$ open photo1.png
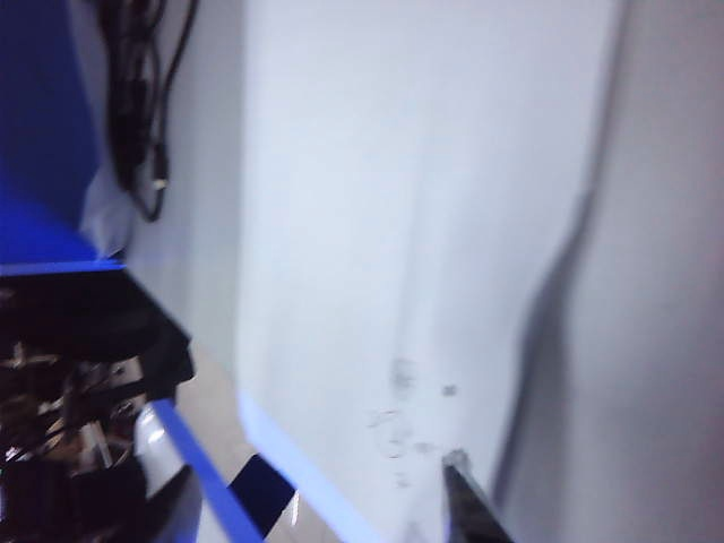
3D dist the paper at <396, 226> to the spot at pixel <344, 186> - 3.7 centimeters
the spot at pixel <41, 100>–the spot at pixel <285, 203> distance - 37.0 centimeters
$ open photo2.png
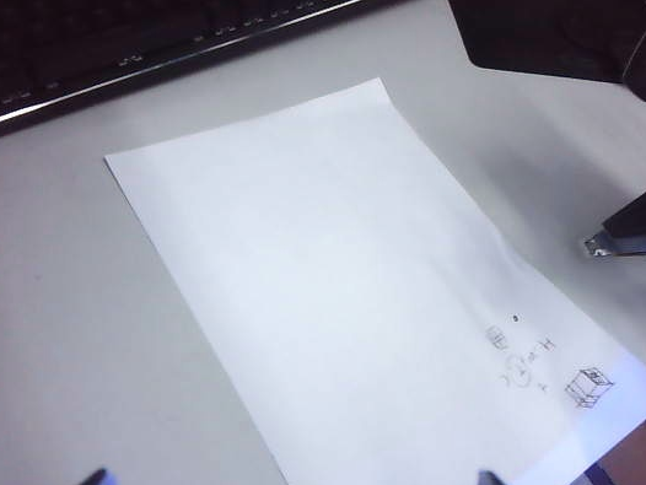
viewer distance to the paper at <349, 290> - 33.0 centimeters
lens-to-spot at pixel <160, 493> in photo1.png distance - 8.5 centimeters
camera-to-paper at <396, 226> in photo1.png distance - 18.0 centimeters
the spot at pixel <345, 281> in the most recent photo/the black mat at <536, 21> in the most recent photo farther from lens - the black mat at <536, 21> in the most recent photo
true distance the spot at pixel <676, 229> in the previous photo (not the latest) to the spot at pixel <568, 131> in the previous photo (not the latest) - 3.5 centimeters
